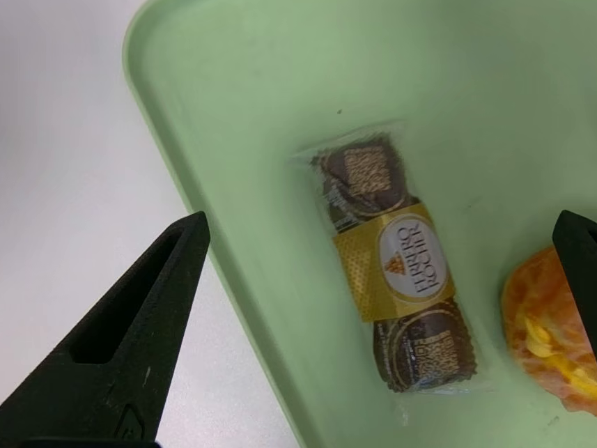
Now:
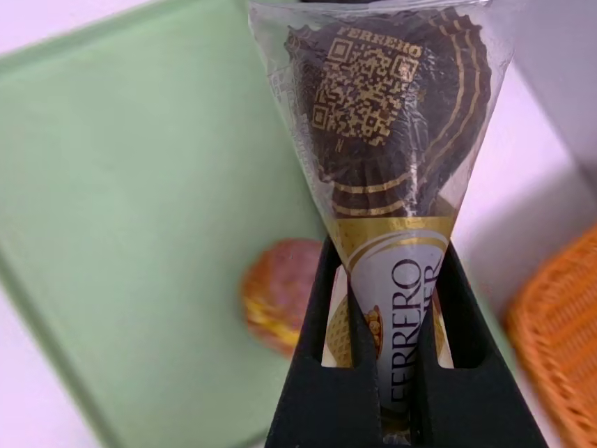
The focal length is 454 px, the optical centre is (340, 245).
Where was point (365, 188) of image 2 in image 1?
moved
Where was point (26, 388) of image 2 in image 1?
[235, 381]
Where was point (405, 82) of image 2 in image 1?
moved
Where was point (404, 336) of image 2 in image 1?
moved
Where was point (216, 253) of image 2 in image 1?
[471, 238]
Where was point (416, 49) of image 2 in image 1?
moved
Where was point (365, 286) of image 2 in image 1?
moved
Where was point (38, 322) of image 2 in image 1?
[251, 306]
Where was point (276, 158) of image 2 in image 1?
[571, 103]
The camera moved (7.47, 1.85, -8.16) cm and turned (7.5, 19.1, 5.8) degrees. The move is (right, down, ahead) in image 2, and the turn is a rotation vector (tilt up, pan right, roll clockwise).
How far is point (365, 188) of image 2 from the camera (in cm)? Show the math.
In image 1: it moved, so can't triangulate
Estimated depth ≈ 8.0 cm
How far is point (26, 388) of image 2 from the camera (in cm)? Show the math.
In image 1: (235, 381)
Lens distortion: small
Corrected for the turn = (235, 381) rotated by (-7.5, -19.1, -5.8) degrees = (65, 497)
Shift in y = 497 − 388 = 109 px
Pixels from centre = 497 − 245 = 252 px
Depth = (focal length × move down − pixels from centre × move ahead) / shift = (454 × 1.85 − 252 × (-8.16)) / 109 = (839.9 − (-2056.32)) / 109 = 2896.22 / 109 = 26.6 cm
